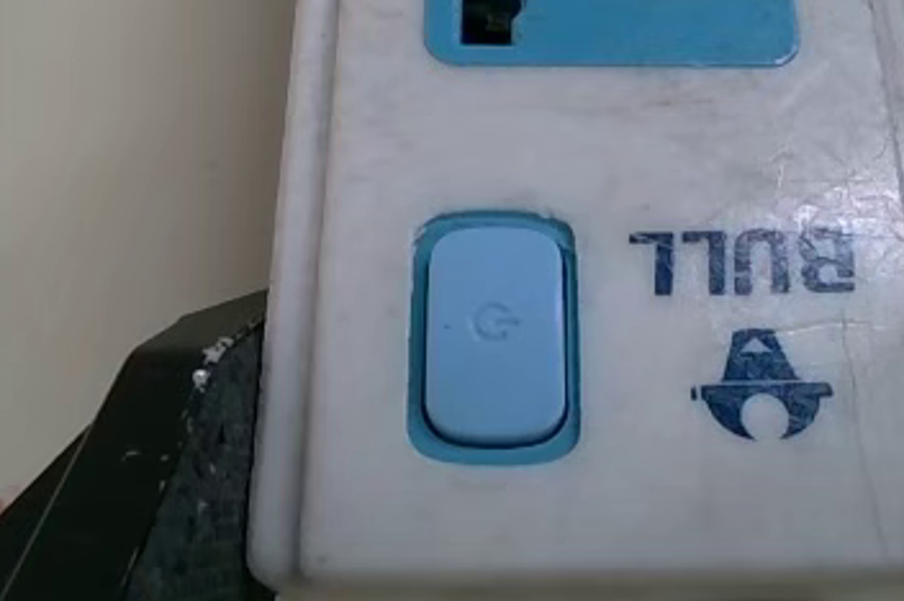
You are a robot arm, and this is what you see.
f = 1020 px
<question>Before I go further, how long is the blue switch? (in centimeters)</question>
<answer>1.8 cm.</answer>
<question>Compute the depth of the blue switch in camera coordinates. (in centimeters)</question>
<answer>8.0 cm.</answer>
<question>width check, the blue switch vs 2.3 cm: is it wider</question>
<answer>No.</answer>
